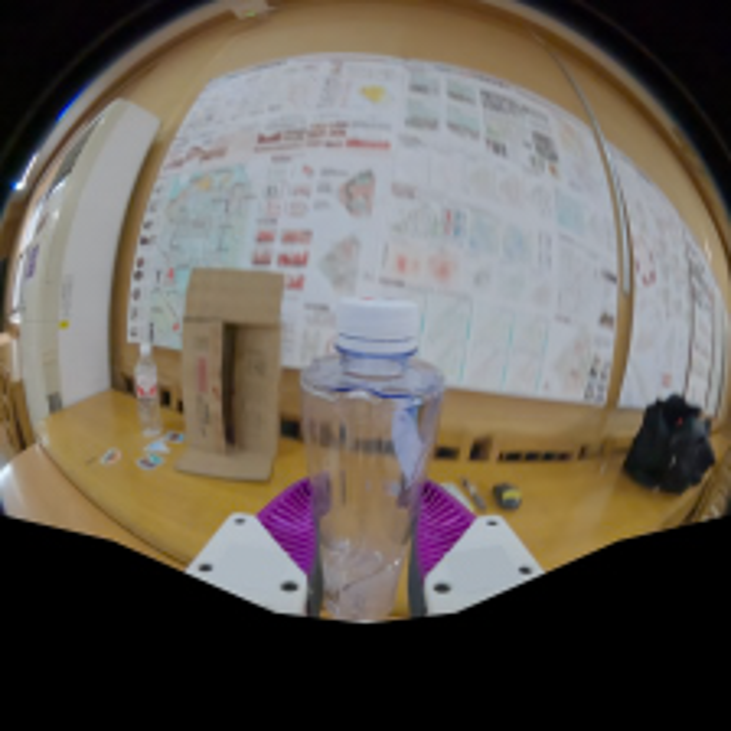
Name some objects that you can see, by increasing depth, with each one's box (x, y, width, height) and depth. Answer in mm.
1. small card: [137, 454, 26, 16], 454 mm
2. tape measure: [493, 483, 29, 26], 495 mm
3. clear plastic bottle: [134, 343, 26, 94], 518 mm
4. cardboard box: [176, 268, 108, 212], 521 mm
5. paper poster: [127, 55, 490, 350], 631 mm

